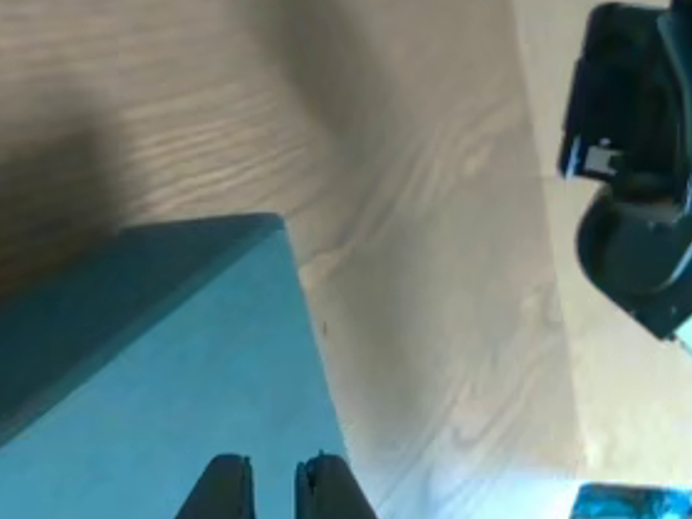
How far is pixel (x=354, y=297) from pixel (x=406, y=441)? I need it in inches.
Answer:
Estimated: 5 in.
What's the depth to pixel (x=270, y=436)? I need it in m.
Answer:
0.28 m.
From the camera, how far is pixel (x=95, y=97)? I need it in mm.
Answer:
329 mm, roughly.
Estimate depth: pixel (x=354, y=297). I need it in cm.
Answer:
It's 53 cm away.
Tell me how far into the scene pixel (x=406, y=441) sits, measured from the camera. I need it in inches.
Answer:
Approximately 23 in.
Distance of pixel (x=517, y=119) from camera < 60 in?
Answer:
yes
